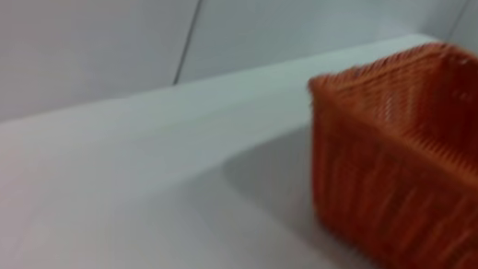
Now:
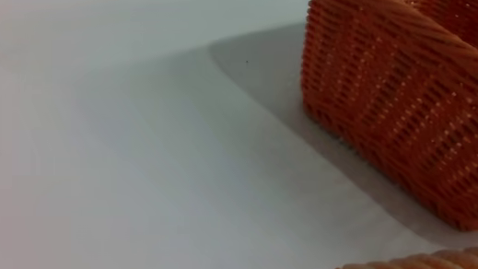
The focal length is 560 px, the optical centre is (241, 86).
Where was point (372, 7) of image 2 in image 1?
[369, 137]
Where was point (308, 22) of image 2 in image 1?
[313, 147]
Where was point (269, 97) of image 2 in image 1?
[284, 213]
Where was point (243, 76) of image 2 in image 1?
[258, 194]
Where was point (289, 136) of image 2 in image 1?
[306, 254]
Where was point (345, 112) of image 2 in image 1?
[356, 227]
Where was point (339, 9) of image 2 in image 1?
[340, 136]
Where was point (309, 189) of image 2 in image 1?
out of view
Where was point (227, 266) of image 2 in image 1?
out of view
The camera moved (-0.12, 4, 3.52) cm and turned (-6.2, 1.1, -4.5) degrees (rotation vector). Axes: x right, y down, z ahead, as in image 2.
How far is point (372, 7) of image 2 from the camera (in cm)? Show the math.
In image 1: (369, 137)
Lens distortion: small
Corrected for the turn = (369, 137) rotated by (6.2, -1.1, 4.5) degrees = (355, 86)
Shift in y = 86 - 7 = 79 px
Pixels from centre = 86 - 86 = 0 px
Depth = (focal length * move down - pixels from centre * move ahead) / shift = (560 * 4 - 0 * 3.52) / 79 = (2240 - 0) / 79 = 2240 / 79 = 28.4 cm
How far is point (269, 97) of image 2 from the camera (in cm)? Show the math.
In image 1: (284, 213)
Lens distortion: small
Corrected for the turn = (284, 213) rotated by (6.2, -1.1, 4.5) degrees = (265, 153)
Shift in y = 153 - 97 = 56 px
Pixels from centre = 153 - 86 = 67 px
Depth = (focal length * move down - pixels from centre * move ahead) / shift = (560 * 4 - 67 * 3.52) / 56 = (2240 - 235.84) / 56 = 2004.16 / 56 = 35.8 cm
